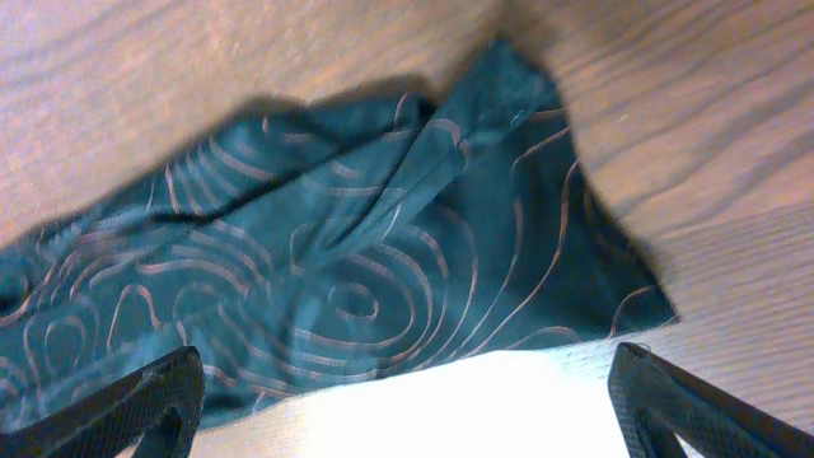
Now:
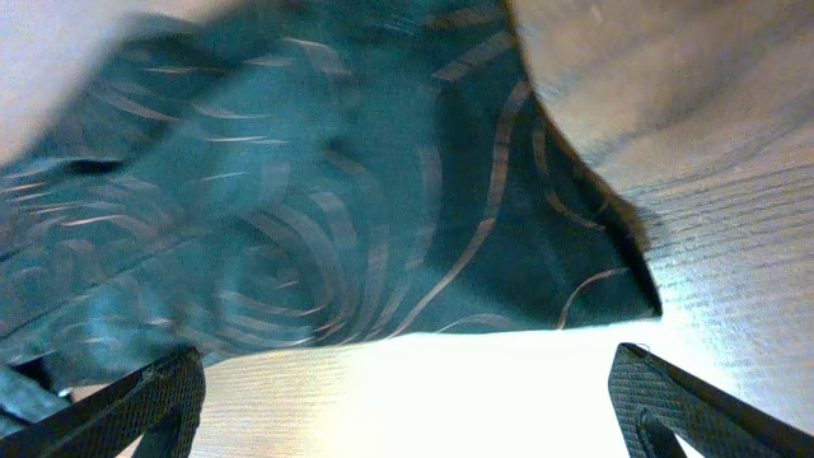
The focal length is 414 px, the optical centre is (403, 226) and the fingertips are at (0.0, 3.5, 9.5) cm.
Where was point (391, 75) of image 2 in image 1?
[495, 149]
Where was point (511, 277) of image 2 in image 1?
[575, 297]
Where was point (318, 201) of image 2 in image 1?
[416, 241]
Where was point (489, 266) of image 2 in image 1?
[557, 289]
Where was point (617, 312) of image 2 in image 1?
[651, 320]
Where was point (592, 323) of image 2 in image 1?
[634, 330]
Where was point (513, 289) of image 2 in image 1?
[576, 306]
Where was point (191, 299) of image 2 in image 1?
[257, 340]
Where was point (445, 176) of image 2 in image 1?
[525, 222]
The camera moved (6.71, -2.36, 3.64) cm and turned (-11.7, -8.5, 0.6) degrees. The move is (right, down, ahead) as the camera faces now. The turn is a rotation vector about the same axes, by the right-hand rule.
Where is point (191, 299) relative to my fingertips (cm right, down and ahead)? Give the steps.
Same point in image 1: (257, 340)
Lens distortion: small
Corrected for the turn = (257, 340) rotated by (11.7, 8.5, -0.6) degrees = (328, 251)
Shift in x = 328 - 191 = 137 px
Pixels from centre = 328 - 403 = -75 px
Depth = (focal length · move right - pixels from centre · move ahead) / shift = (414 · 6.71 - (-75) · 3.64) / 137 = (2777.94 - (-273)) / 137 = 3050.94 / 137 = 22.3 cm
Right of the camera = (x - centre x) · depth / focal length = (191 - 403) · 22.3 / 414 = -11.4 cm
Down from the camera = (y - centre y) · depth / focal length = (299 - 226) · 22.3 / 414 = 3.9 cm
Offset = (right, down, depth) - fingertips = (-11.4, 3.9, 22.3) - (0.0, 3.5, 9.5) = (-11.4, 0.4, 12.8) cm
Is that point where the fingertips would close? no
